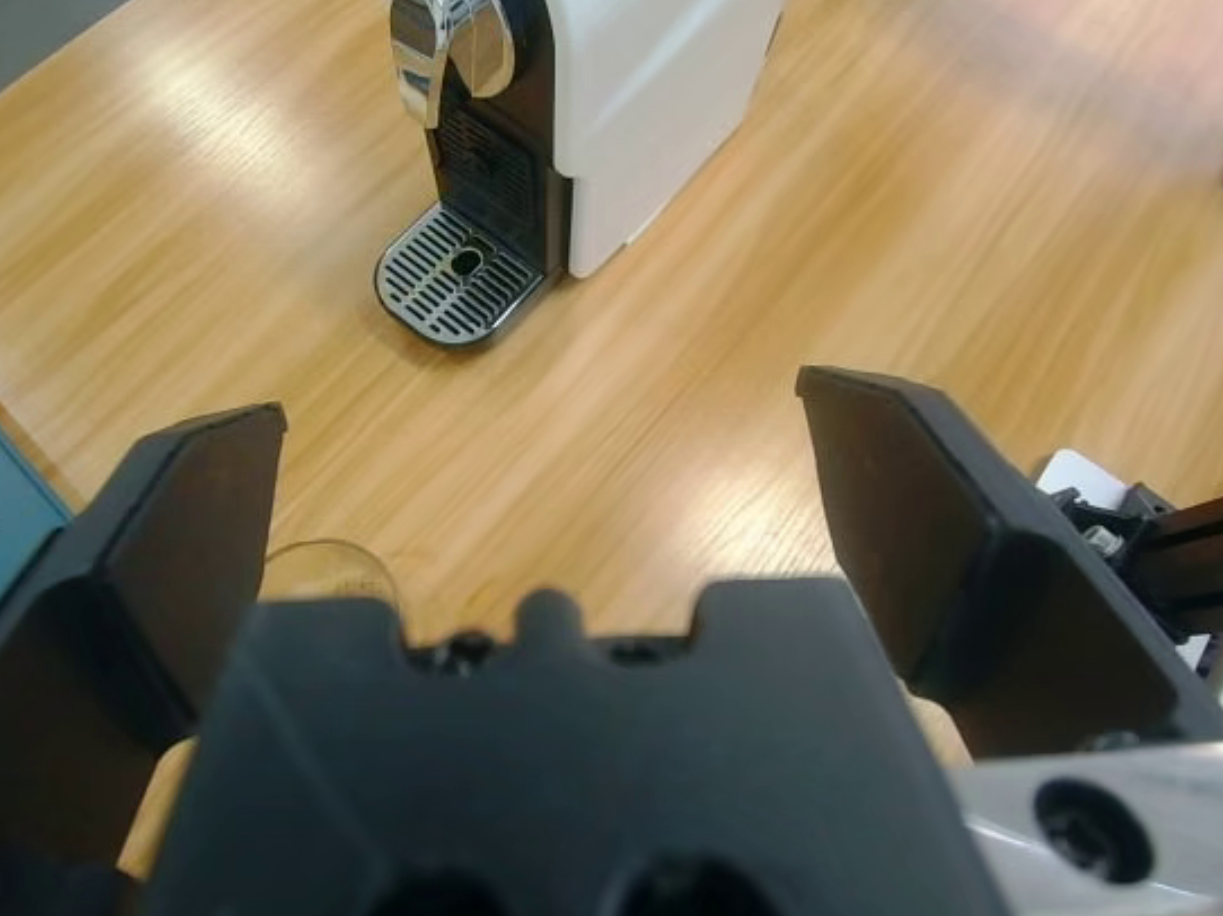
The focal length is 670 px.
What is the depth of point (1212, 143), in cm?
45.0
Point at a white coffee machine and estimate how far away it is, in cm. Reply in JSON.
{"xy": [583, 12], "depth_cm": 24.2}
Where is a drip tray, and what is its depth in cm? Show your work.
Pixel: (447, 283)
Endpoints: (395, 242), (505, 322)
Size in the image = √((505 − 395)² + (322 − 242)²) = 136 px
Real size ≈ 8.1 cm
Depth = focal length × real size ÷ size in the image = 670 × 8.1 ÷ 136 = 39.9 cm
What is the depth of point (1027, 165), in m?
0.443
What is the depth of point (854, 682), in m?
0.050
